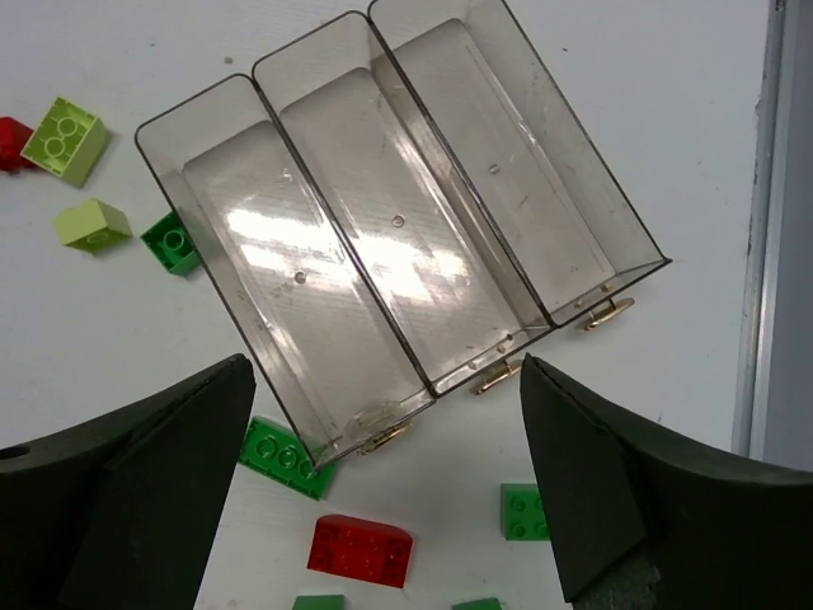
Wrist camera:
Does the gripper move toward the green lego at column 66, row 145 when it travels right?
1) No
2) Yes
1

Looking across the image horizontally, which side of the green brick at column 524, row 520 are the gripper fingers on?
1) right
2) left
2

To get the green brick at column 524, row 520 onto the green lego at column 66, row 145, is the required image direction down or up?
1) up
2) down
1

